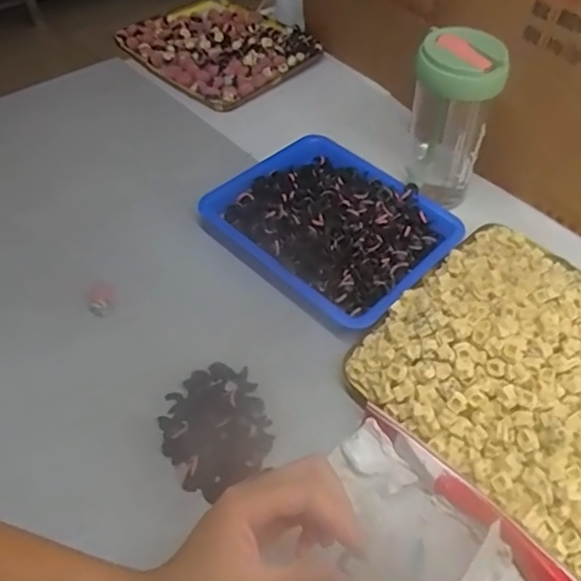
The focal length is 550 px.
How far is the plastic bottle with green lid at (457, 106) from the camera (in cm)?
55.9
